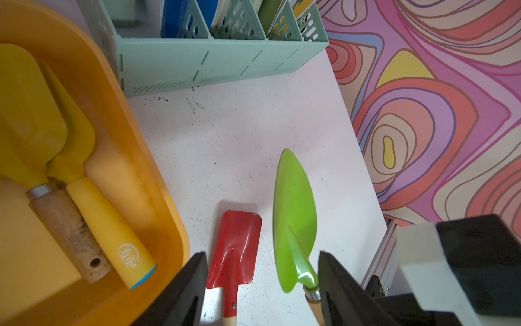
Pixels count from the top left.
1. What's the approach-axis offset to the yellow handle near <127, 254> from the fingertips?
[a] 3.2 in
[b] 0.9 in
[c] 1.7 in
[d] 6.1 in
c
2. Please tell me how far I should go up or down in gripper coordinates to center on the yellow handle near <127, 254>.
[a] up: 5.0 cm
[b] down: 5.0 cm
b
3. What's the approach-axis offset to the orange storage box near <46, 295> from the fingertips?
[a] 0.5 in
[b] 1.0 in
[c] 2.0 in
b
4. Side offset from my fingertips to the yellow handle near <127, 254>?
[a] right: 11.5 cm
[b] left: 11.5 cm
b
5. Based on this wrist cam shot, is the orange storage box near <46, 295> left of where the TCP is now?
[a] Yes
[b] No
a
